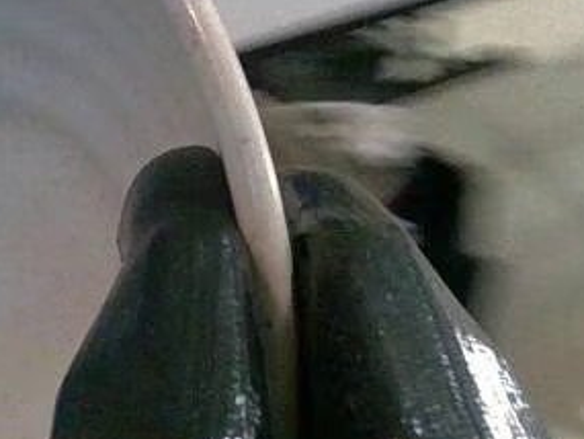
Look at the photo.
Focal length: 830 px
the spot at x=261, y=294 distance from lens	72mm
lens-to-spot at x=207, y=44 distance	73mm
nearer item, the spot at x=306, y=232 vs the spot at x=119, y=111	The spot at x=306, y=232
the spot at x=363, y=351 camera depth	64mm
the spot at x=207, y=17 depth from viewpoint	74mm
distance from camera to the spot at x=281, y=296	73mm
